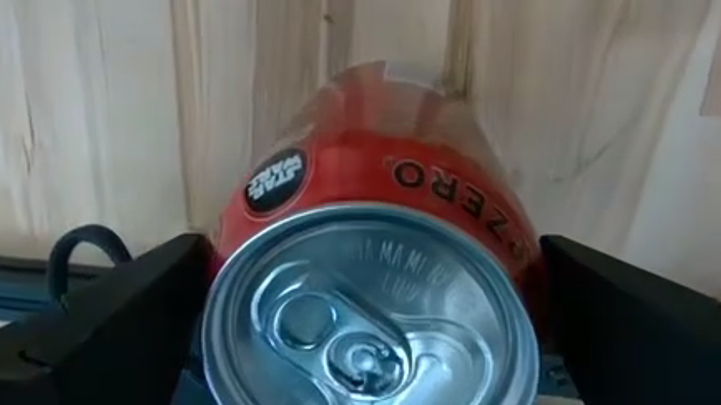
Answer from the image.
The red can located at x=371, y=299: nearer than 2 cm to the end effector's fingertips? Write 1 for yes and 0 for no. 0
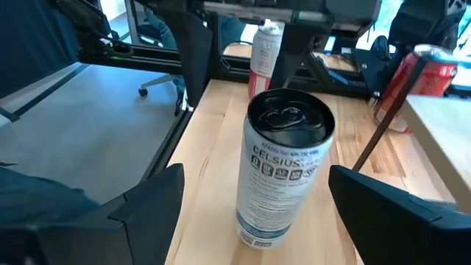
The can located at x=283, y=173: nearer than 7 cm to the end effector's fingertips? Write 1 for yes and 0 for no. 1
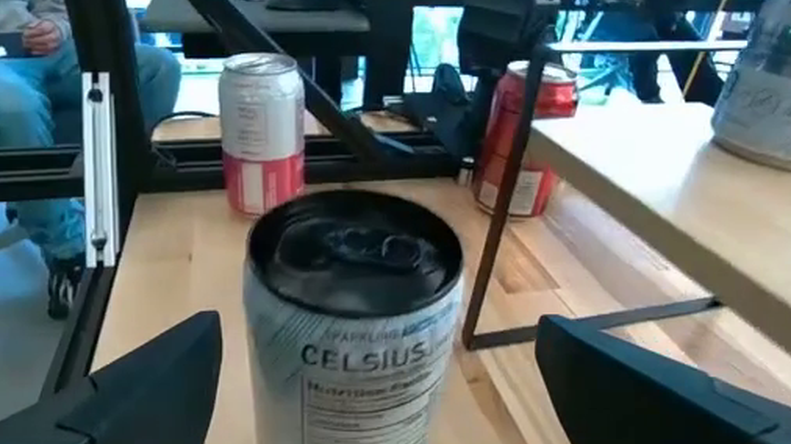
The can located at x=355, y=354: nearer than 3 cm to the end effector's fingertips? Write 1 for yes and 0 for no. 1
